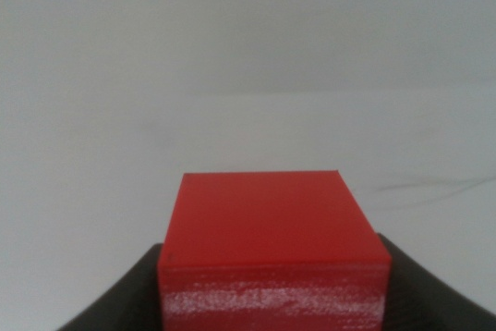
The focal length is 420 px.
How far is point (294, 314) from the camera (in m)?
0.094
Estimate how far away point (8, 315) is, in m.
0.222
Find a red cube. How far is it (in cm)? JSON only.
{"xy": [274, 260], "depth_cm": 9.0}
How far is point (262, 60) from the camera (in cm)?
19.4
